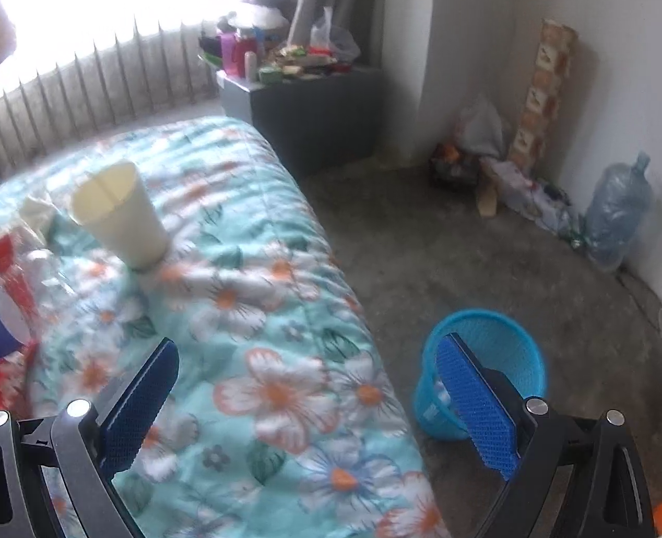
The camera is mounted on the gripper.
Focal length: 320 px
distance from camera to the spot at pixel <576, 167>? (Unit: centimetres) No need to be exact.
Its depth is about 106 cm.
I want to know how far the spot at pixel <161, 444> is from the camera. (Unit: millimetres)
Somewhere near 147 mm.
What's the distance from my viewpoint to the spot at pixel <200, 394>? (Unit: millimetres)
170 mm.
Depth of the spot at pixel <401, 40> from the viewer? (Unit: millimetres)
The camera is 1017 mm from the spot at pixel <401, 40>.
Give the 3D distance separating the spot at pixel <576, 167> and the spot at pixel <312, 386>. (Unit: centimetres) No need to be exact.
Just about 150 cm.
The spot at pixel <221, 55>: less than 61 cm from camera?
nope
